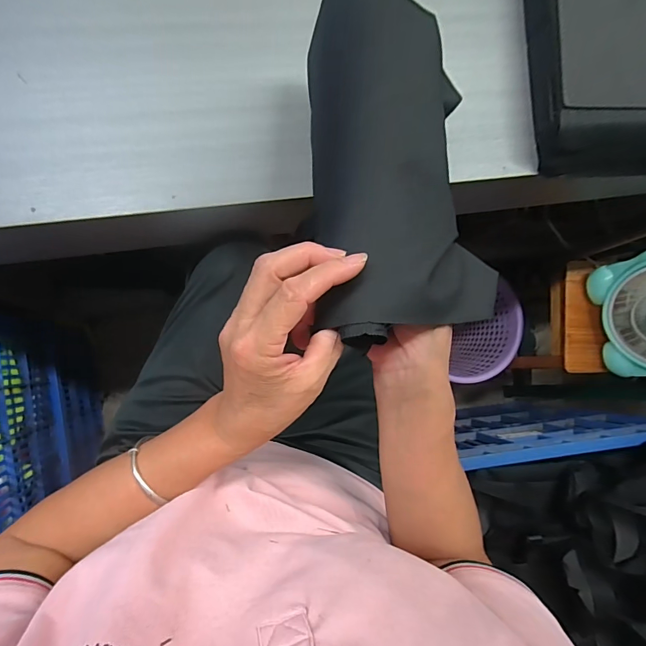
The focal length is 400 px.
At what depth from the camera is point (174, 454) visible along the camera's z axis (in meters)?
0.27

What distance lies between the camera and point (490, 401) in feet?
4.14

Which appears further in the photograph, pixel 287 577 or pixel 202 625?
pixel 287 577

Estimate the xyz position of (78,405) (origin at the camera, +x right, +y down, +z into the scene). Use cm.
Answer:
(-58.3, 19.9, 85.7)

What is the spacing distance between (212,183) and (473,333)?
0.88m

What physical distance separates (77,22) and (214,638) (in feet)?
1.74

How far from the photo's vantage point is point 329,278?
23.2 centimetres

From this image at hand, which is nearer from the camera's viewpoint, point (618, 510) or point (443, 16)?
point (443, 16)

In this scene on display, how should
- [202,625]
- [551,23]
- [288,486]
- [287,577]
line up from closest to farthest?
1. [202,625]
2. [287,577]
3. [288,486]
4. [551,23]

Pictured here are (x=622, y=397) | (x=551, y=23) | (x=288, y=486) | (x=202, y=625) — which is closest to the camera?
(x=202, y=625)

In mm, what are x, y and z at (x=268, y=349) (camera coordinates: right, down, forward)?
(-34, 17, 228)

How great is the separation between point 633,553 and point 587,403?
2.381 ft

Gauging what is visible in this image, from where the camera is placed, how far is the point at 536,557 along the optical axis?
2.304 ft

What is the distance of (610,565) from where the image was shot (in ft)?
2.35

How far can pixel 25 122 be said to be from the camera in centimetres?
36.1

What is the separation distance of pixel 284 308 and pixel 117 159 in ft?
0.92

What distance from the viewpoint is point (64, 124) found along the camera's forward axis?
37.1cm

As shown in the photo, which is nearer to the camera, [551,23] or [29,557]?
[29,557]

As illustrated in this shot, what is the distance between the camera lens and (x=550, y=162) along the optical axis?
49.1 centimetres

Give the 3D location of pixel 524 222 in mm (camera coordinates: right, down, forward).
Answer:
(413, -203, 939)

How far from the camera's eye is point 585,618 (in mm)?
656

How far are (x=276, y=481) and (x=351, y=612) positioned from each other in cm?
15.6

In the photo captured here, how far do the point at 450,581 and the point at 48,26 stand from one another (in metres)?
0.59
